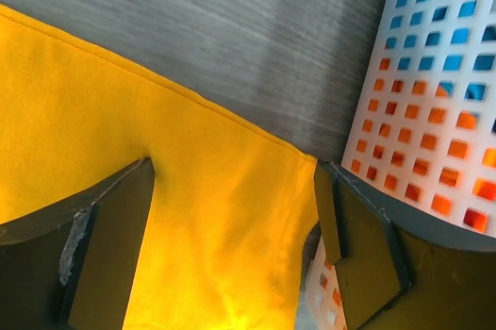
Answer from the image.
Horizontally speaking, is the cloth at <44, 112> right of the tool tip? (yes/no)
no
